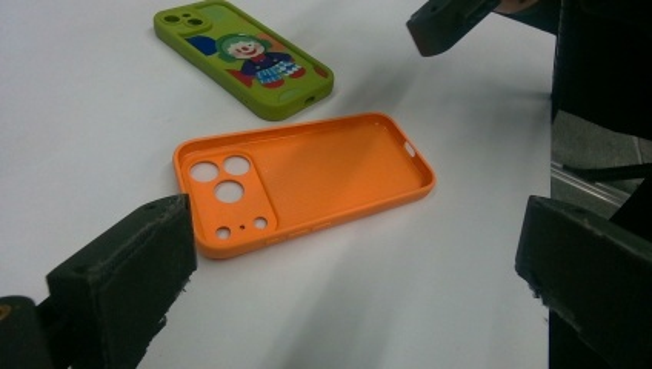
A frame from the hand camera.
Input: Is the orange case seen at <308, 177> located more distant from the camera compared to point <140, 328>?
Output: yes
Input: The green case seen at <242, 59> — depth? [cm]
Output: 25.2 centimeters
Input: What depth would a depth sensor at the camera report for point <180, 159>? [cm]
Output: 18.9 centimeters
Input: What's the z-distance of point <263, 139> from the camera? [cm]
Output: 21.3 centimeters
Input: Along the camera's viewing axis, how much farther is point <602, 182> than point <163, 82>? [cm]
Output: 88.9 centimeters
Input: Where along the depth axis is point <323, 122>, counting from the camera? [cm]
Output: 22.5 centimeters
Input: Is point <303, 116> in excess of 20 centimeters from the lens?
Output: yes
